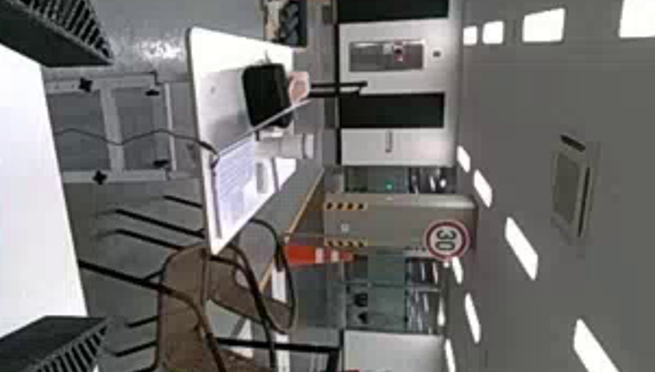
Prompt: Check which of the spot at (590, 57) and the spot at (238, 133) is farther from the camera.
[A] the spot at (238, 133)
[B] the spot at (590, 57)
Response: B

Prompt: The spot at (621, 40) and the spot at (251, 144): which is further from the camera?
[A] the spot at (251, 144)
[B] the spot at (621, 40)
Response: B

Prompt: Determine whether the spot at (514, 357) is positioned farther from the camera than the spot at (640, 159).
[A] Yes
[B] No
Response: A

